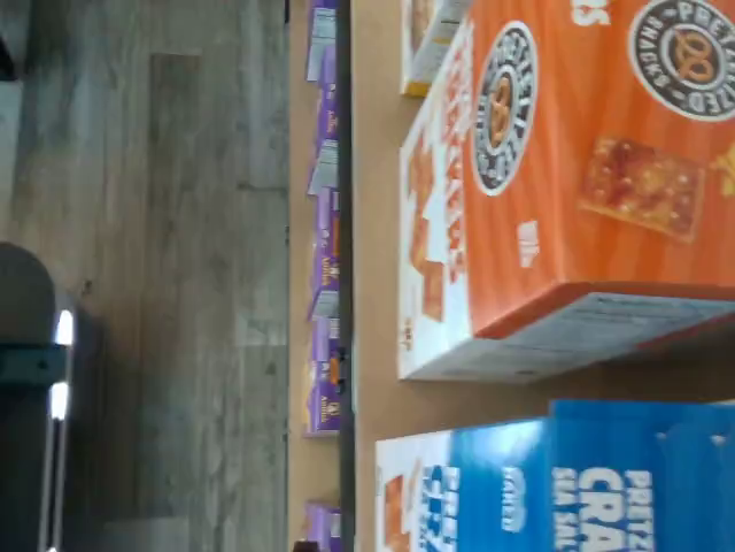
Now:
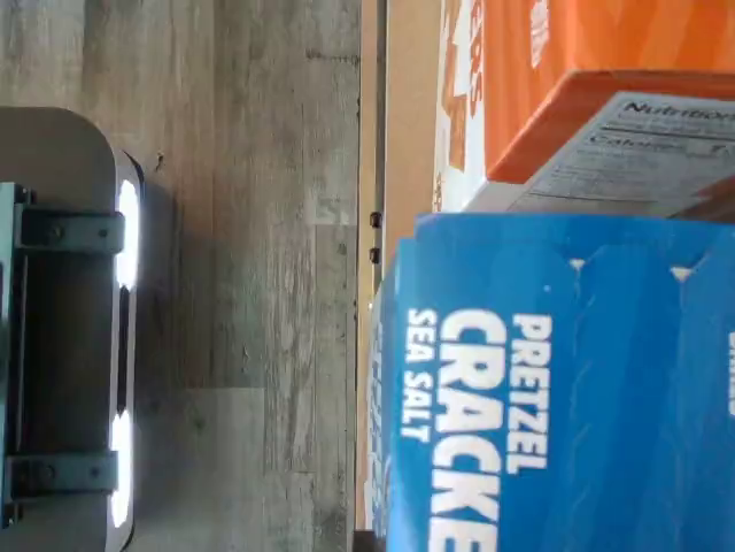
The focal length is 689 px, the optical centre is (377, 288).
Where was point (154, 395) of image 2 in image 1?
[71, 529]
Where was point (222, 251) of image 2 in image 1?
[149, 375]
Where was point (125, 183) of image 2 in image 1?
[63, 314]
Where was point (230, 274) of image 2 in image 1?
[156, 398]
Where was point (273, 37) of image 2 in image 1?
[205, 171]
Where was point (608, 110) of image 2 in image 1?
[580, 301]
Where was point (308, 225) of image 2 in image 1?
[237, 347]
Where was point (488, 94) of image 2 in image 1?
[473, 273]
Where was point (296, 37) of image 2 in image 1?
[227, 171]
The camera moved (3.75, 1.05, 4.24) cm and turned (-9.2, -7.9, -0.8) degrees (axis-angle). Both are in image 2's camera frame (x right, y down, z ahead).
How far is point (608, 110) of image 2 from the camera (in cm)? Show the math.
In image 1: (580, 301)
Lens distortion: small
Without the rotation = (580, 301) rotated by (9.2, 7.9, 0.8) degrees = (692, 191)
Disparity in x = 692 − 608 = 84 px
Pixels from centre = 692 − 377 = 315 px
Depth = (focal length × move right − pixels from centre × move ahead) ÷ disparity = (689 × 3.75 − 315 × 4.24) ÷ 84 = (2583.75 − 1335.6) ÷ 84 = 1248.15 ÷ 84 = 14.9 cm
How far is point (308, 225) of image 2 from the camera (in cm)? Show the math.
In image 1: (237, 347)
Lens distortion: small
Without the rotation = (237, 347) rotated by (9.2, 7.9, 0.8) degrees = (334, 235)
Disparity in x = 334 − 308 = 26 px
Pixels from centre = 334 − 377 = -43 px
Depth = (focal length × move right − pixels from centre × move ahead) ÷ disparity = (689 × 3.75 − (-43) × 4.24) ÷ 26 = (2583.75 − (-182.32)) ÷ 26 = 2766.07 ÷ 26 = 106.4 cm
